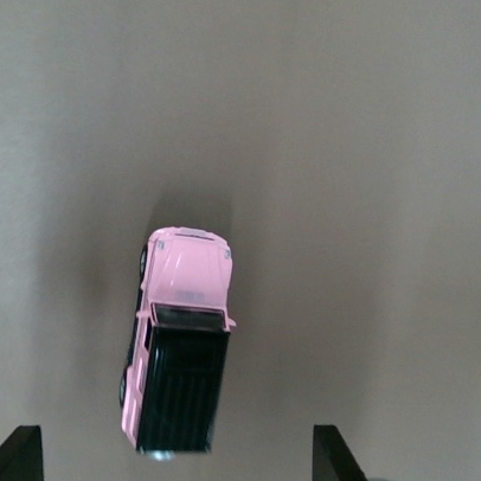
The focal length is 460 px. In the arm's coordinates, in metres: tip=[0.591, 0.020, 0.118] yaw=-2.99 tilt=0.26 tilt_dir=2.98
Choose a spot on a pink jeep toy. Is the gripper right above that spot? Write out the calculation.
Pink jeep toy: at (171, 382)
Going straight down, the gripper lands at: (150, 355)
Gap right in the image ~ 0.011 m
Gap up in the image ~ -0.016 m
Image right, in the arm's axes = (cos(yaw), sin(yaw)) = (cos(-2.99), sin(-2.99)) = (-0.989, -0.151)
Image up, in the arm's axes = (-sin(yaw), cos(yaw)) = (0.151, -0.989)
Move = gap right * image right + gap up * image up = 0.011 * (-0.989, -0.151) + (-0.016) * (0.151, -0.989) = (-0.013, 0.014) m
New position = tip + move = (0.591, 0.020) + (-0.013, 0.014) = (0.578, 0.034) m
Length of the move = sqrt((-0.013)**2 + 0.014**2) = 0.019 m
Lined up (within 0.02 m)? 0.019 < 0.02, so yes
